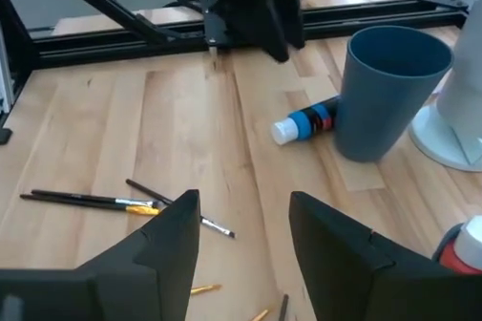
- Estimate how far from the lens the dark blue cup at pixel (398, 64) is. (Unit: mm)
- Roughly 301 mm.
- How far must you still advance to be level with the white cap at pixel (283, 130)? (Unit: mm)
- Roughly 247 mm.
- Gripper needs to go left or right to reach the white cap at pixel (283, 130)?
- Right.
- To line the hand up with the dark blue cup at pixel (398, 64), how far left or right, and how far up or down? (Unit: mm)
- Right: 163 mm, up: 44 mm.
